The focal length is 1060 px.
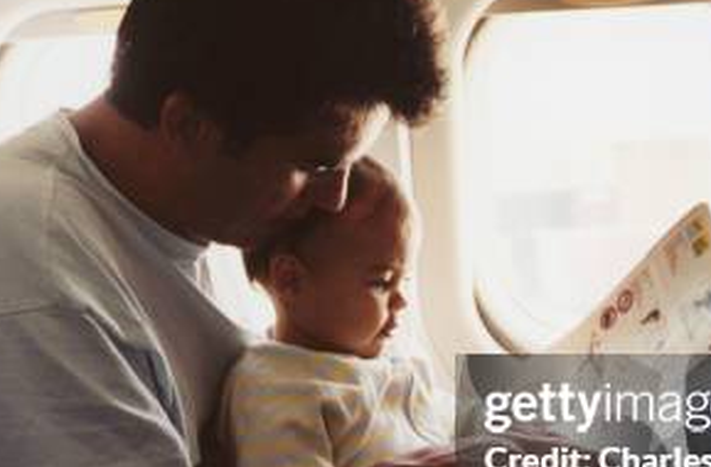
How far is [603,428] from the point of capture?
3.82ft

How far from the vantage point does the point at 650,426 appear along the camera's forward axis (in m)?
1.14

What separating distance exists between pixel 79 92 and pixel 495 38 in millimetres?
700

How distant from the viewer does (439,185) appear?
63.4 inches

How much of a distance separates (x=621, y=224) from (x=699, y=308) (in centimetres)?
76

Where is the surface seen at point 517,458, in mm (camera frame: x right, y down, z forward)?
(160, 222, 1042)

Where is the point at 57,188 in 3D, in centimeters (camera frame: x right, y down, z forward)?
(-27, -4, 95)

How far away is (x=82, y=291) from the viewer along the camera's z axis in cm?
88

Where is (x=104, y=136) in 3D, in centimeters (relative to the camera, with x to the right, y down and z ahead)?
(-25, -10, 106)

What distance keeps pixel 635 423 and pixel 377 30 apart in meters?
0.50

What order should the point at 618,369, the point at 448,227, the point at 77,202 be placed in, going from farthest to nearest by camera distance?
the point at 448,227
the point at 618,369
the point at 77,202

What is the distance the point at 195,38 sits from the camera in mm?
1028

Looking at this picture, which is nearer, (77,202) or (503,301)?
(77,202)

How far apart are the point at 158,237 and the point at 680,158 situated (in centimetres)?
101

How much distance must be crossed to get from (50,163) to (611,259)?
3.47 feet

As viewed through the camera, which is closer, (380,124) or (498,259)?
(380,124)

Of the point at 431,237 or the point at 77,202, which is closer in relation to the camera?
the point at 77,202

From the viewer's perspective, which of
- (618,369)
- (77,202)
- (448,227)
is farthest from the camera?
(448,227)

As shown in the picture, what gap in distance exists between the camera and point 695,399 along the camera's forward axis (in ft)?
3.77

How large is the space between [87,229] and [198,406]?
9.7 inches

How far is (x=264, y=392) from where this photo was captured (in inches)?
42.9

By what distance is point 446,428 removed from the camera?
1.34 metres

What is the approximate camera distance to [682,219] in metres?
1.10
